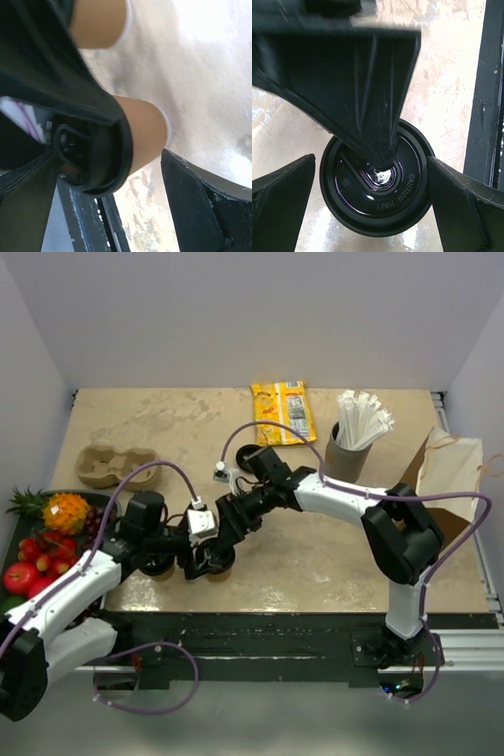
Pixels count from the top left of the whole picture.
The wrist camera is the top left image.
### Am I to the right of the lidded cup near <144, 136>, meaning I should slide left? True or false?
false

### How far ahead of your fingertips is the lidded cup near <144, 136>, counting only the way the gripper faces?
1.9 centimetres

